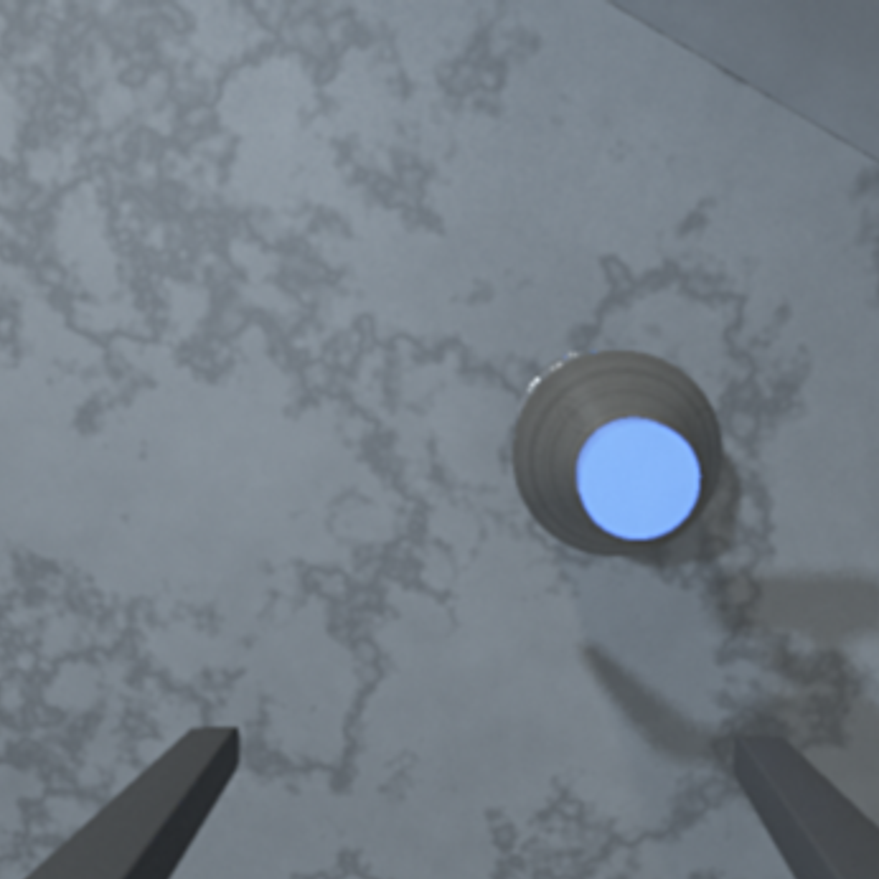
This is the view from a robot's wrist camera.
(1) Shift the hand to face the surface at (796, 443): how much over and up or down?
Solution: Translate 141mm right and 23mm up.
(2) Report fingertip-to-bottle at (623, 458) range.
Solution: Looks like 95mm.
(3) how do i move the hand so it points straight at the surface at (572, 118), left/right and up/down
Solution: Needs 36mm right and 165mm up to point at the surface at (572, 118).
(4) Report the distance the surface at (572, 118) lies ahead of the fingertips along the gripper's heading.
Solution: 239mm from the fingertips.
